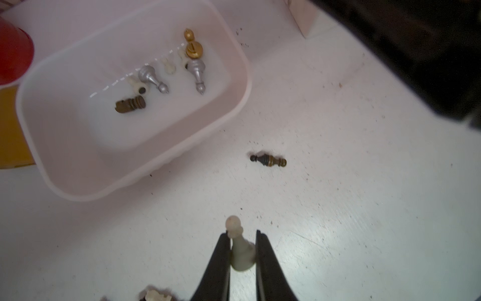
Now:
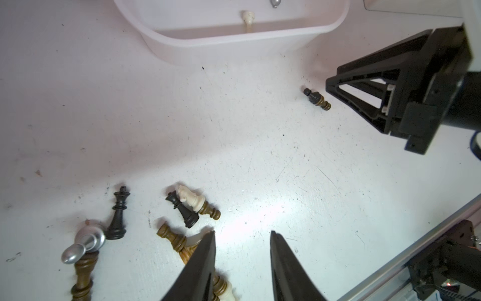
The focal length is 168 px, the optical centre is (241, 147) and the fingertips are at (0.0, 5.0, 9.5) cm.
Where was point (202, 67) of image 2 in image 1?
[150, 175]
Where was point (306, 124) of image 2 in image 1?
[265, 188]
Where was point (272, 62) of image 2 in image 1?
[213, 141]
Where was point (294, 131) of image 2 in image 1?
[253, 200]
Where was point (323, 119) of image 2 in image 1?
[284, 176]
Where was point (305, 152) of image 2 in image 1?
[271, 219]
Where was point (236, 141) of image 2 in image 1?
[193, 230]
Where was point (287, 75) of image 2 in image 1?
[232, 147]
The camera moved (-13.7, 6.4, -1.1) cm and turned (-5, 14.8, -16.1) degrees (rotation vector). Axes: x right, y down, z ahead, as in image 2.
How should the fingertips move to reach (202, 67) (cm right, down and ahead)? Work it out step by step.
In image 1: (150, 175)
Lens distortion: small
Corrected for the turn = (150, 175) rotated by (5, -14.8, 16.1) degrees = (81, 126)
Disparity in x = 81 - 202 = -121 px
Pixels from centre = 81 - 241 = -160 px
Depth = (focal length * move right - pixels from centre * move ahead) / disparity = (168 * (-13.7) - (-160) * (-1.1)) / (-121) = (-2301.6 - 176) / (-121) = -2477.6 / (-121) = 20.5 cm
Right of the camera: about -4.7 cm
Down from the camera: about -9.1 cm
From the fingertips = (right, down, depth) - fingertips = (-4.7, -9.1, 20.5) - (0.0, 5.0, 9.5) = (-4.7, -14.1, 11.0) cm
Between the fingers? no
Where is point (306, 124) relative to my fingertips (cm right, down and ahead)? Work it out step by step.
In image 1: (265, 188)
Lens distortion: small
Corrected for the turn = (265, 188) rotated by (5, -14.8, 16.1) degrees = (212, 172)
Disparity in x = 212 - 306 = -94 px
Pixels from centre = 212 - 241 = -29 px
Depth = (focal length * move right - pixels from centre * move ahead) / disparity = (168 * (-13.7) - (-29) * (-1.1)) / (-94) = (-2301.6 - 31.9) / (-94) = -2333.5 / (-94) = 24.8 cm
Right of the camera = (x - centre x) * depth / focal length = (306 - 241) * 24.8 / 168 = 9.6 cm
Down from the camera = (y - centre y) * depth / focal length = (124 - 147) * 24.8 / 168 = -3.4 cm
From the fingertips = (right, down, depth) - fingertips = (9.6, -3.4, 24.8) - (0.0, 5.0, 9.5) = (9.6, -8.4, 15.3) cm
Between the fingers? no
